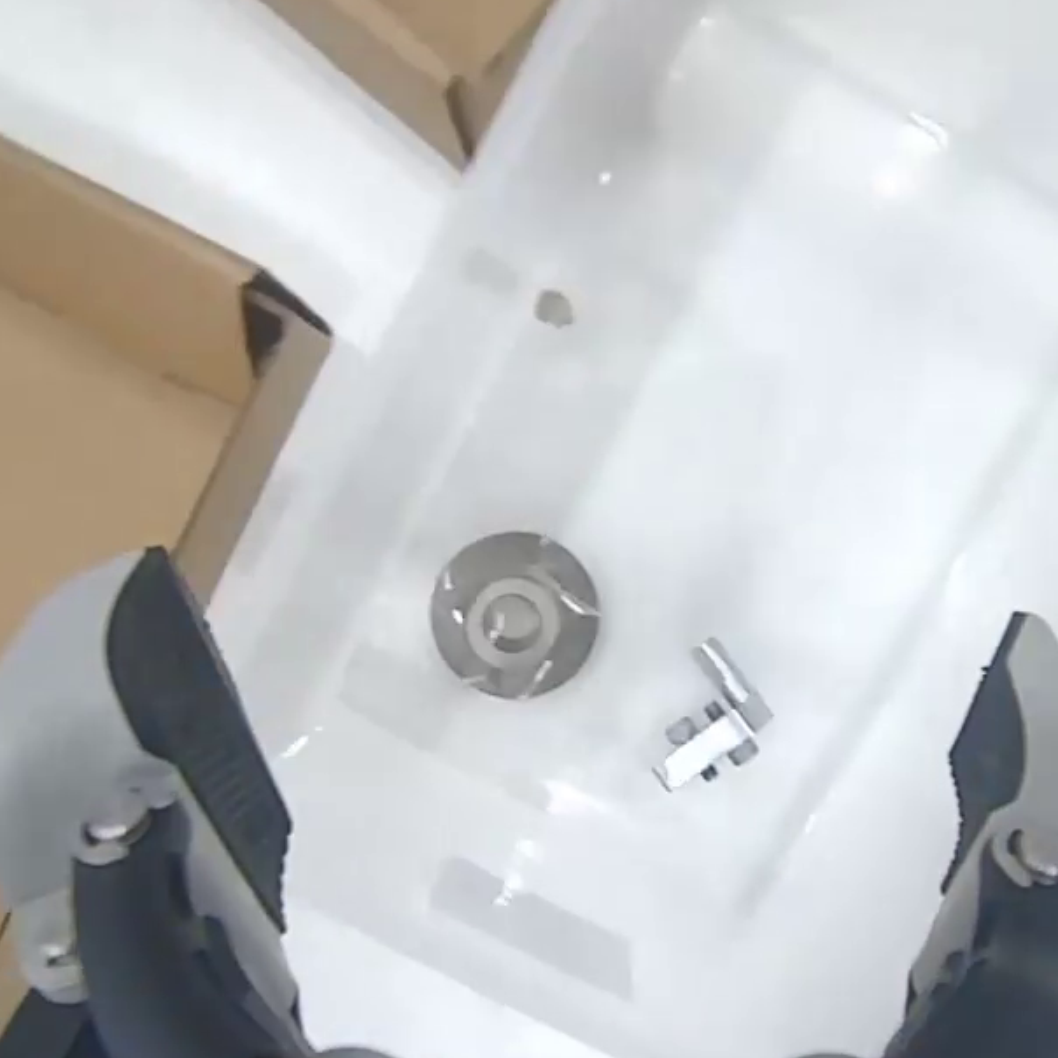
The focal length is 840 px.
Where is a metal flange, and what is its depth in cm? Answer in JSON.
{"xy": [514, 617], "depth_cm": 27.8}
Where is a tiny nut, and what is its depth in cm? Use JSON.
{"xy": [549, 307], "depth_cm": 27.8}
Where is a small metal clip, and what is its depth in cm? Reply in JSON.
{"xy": [715, 740], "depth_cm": 27.7}
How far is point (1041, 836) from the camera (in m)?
0.085
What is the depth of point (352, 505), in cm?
28.0
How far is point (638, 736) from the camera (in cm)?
29.5
